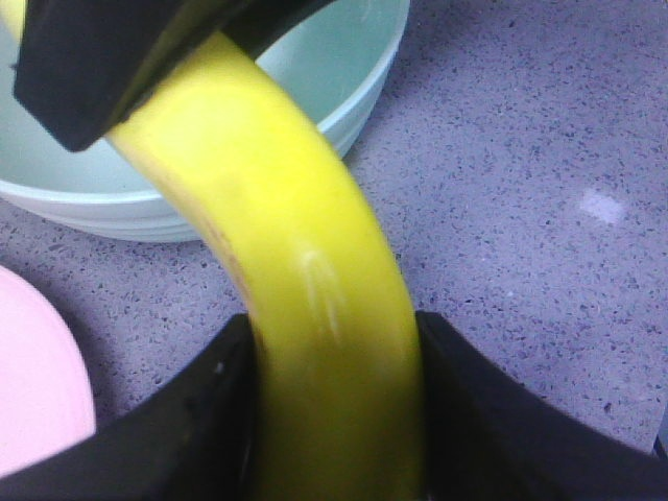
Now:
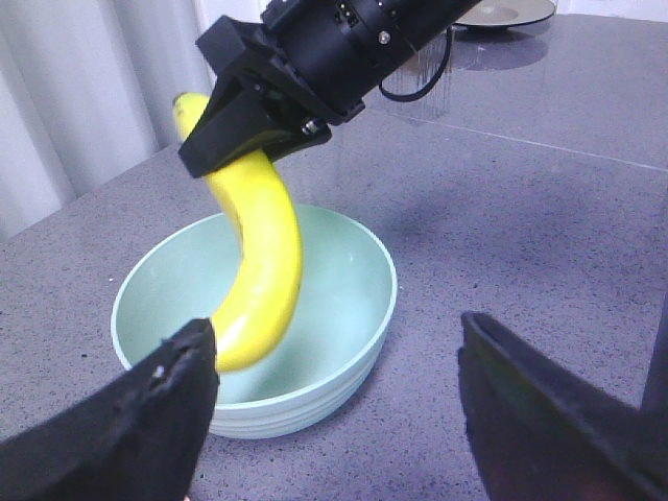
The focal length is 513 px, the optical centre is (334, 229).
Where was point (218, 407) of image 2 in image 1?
[72, 199]
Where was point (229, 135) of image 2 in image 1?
moved
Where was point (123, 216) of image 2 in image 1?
out of view
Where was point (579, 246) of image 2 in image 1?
out of view
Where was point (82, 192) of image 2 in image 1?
out of view
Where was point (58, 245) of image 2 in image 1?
out of view
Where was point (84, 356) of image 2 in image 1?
out of view
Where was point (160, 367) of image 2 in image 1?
on the gripper
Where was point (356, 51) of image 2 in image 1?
moved
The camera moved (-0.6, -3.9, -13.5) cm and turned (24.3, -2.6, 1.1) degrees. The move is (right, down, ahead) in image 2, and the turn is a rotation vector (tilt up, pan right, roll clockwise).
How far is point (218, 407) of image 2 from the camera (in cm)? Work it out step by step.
Match in image 1: (72, 199)
Lens distortion: small
Corrected for the turn = (72, 199) rotated by (-24.3, 2.6, -1.1) degrees = (85, 429)
Shift in x = 85 - 218 = -133 px
Pixels from centre = 85 - 334 = -249 px
Depth = (focal length * move right - pixels from centre * move ahead) / shift = (513 * (-0.6) - (-249) * (-13.5)) / (-133) = (-307.8 - 3361.5) / (-133) = -3669.3 / (-133) = 27.6 cm
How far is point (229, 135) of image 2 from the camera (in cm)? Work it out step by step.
Match in image 1: it moved, so can't triangulate
Depth ≈ 26.8 cm
